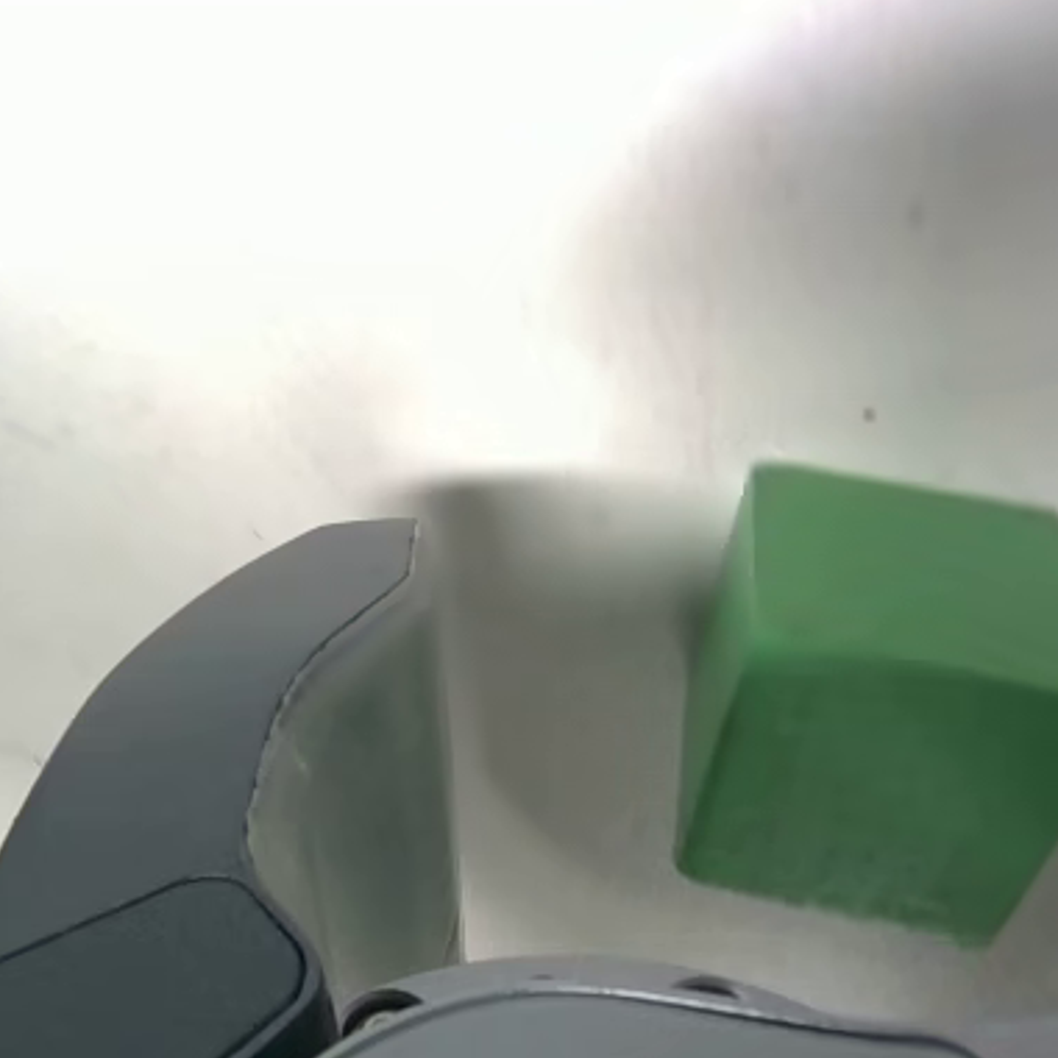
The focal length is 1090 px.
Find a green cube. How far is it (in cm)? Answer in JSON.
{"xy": [903, 691], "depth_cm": 11.2}
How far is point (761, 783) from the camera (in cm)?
12.2
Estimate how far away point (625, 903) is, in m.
0.201
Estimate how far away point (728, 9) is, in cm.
11.5
